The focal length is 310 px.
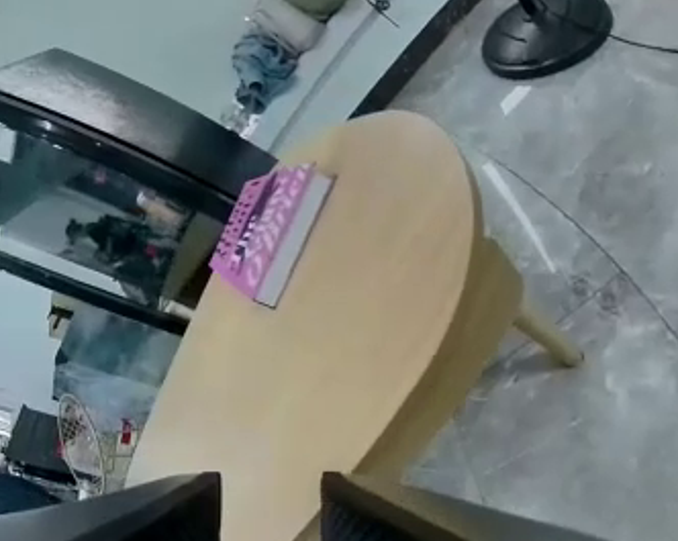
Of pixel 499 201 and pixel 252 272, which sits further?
pixel 499 201

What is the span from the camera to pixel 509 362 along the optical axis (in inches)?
21.27

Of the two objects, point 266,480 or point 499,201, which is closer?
point 266,480

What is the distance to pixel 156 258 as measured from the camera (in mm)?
609

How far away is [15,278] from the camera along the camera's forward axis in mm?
1202

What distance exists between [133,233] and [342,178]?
48.3 centimetres

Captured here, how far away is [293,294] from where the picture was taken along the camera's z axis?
1.017ft

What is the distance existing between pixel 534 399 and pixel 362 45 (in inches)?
48.13

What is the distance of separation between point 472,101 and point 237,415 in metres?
1.040

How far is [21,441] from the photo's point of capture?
137.3 cm

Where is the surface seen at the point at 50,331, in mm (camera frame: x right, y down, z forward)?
(-1924, 347, 1476)

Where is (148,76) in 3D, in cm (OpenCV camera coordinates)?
(-76.6, -88.2, 109.2)

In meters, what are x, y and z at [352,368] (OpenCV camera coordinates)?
(0.011, 0.067, 0.208)

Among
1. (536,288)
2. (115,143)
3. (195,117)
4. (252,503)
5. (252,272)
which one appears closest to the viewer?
(252,503)

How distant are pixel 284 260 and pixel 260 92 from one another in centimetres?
105.1

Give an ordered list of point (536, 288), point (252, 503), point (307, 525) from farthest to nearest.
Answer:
point (536, 288), point (252, 503), point (307, 525)

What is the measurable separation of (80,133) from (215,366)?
0.467 metres

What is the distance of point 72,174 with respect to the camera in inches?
17.10

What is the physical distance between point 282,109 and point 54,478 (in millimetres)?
3199

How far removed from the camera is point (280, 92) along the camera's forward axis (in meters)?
1.118

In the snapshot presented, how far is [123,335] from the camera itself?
133.3 cm

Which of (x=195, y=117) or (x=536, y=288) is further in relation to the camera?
(x=195, y=117)

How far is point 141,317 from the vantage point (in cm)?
63.6
